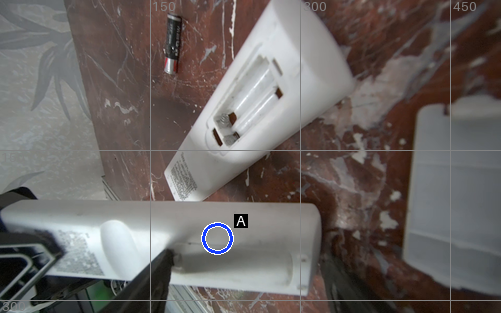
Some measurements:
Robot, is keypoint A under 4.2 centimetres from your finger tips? yes
